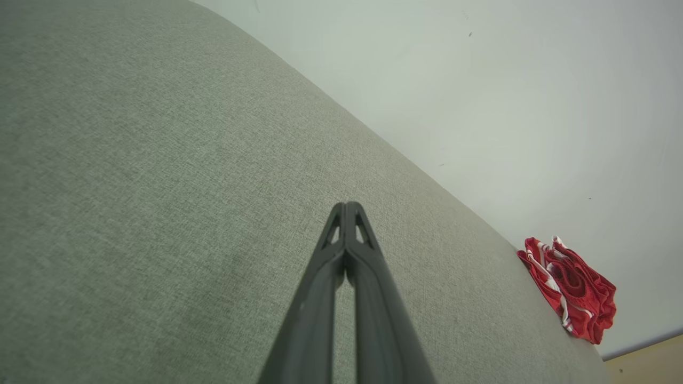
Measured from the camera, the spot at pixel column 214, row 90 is 22.9 centimetres away.
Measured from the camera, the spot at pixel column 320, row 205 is 21.4 centimetres away.
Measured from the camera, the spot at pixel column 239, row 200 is 17.4 centimetres away.
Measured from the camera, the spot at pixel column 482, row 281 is 30.1 centimetres away.
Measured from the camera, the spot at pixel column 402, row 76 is 53.6 centimetres away.
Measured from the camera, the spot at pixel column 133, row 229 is 12.9 centimetres away.
